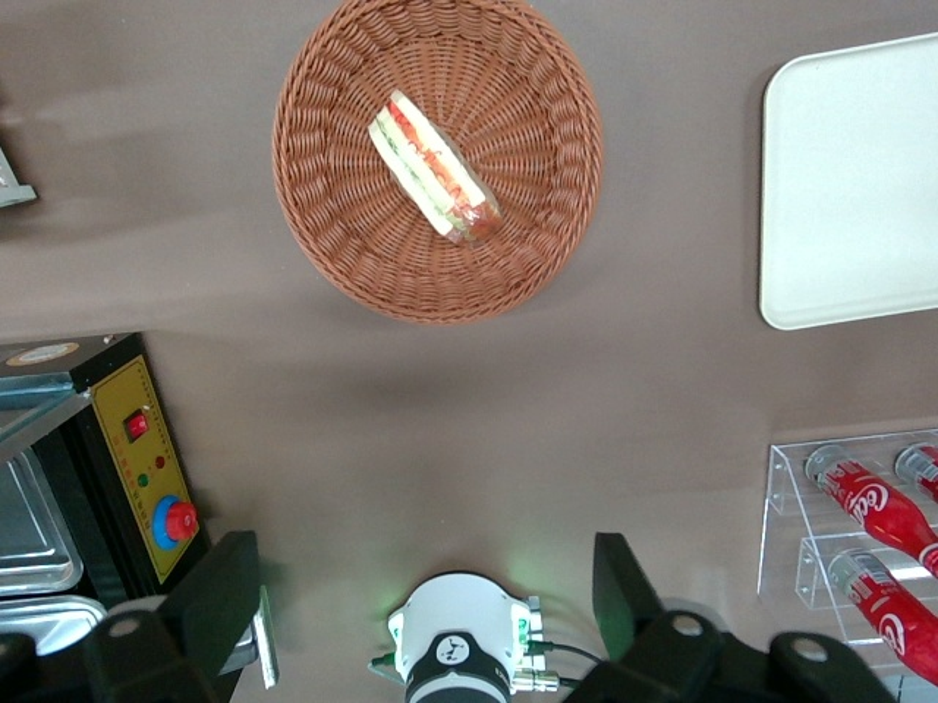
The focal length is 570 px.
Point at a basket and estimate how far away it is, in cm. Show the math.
Pixel: (487, 69)
Opposite edges: (274, 161), (601, 161)
Size in the image = 601 - 274 = 327 px
Actual size ≈ 28.9 cm
Distance from the camera = focal length × actual size / size in the image = 570 × 28.9 / 327 = 50.4 cm
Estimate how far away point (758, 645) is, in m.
0.786
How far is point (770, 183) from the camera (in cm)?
55.9
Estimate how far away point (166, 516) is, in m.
0.624
